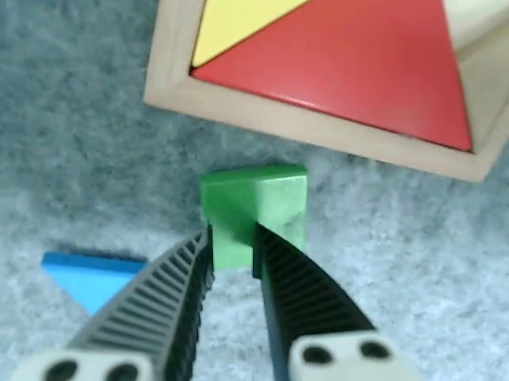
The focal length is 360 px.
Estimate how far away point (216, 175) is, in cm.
11.0
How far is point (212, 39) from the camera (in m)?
0.086
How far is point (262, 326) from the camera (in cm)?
14.7
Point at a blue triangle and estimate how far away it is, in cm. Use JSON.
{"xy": [92, 279], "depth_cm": 11.1}
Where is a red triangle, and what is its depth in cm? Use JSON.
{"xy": [371, 63], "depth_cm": 9.9}
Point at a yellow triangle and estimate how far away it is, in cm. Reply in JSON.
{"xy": [228, 20], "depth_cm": 8.5}
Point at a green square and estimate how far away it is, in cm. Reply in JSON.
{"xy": [267, 196], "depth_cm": 11.1}
